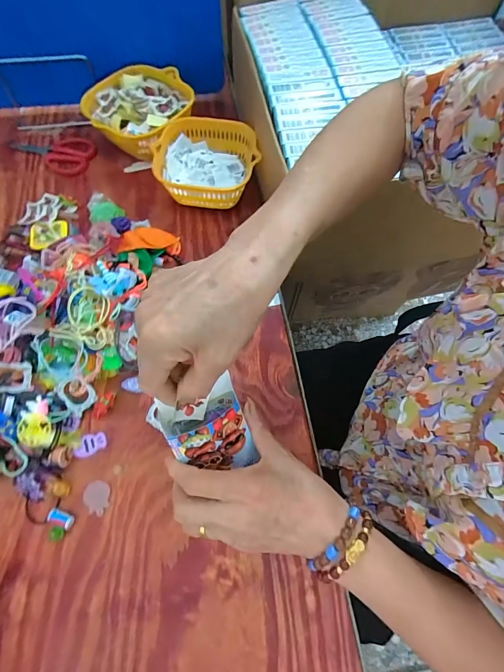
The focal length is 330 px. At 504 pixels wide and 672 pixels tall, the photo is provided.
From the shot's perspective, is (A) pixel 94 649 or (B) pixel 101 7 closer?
(A) pixel 94 649

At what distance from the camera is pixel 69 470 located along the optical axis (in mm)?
347

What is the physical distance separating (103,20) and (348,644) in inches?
40.29

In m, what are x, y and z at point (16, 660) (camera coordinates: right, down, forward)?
(-0.210, 0.290, 0.292)

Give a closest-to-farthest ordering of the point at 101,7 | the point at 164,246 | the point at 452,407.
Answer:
the point at 452,407 < the point at 164,246 < the point at 101,7

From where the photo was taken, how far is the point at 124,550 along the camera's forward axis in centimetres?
32.4

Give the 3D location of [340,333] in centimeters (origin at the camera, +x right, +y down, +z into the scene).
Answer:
(29.8, -1.0, 109.6)

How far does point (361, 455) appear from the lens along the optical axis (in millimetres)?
380

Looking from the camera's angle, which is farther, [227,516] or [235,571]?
[235,571]

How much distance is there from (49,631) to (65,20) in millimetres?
939

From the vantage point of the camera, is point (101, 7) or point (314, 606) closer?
point (314, 606)

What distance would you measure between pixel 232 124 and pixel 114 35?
0.421m

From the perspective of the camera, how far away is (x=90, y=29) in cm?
65.3

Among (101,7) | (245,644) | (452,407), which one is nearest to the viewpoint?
(452,407)

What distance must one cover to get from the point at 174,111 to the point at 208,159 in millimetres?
92

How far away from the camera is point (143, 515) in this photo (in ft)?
1.106

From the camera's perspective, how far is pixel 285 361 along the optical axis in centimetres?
40.0

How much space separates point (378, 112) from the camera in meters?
0.264

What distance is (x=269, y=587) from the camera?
1.032 feet

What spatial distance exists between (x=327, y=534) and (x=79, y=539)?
24.9 centimetres

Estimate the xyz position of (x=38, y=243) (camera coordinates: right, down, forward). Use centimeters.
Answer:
(-29.0, -12.6, 44.4)

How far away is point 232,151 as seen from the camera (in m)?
0.510

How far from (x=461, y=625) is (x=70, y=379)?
41.1cm
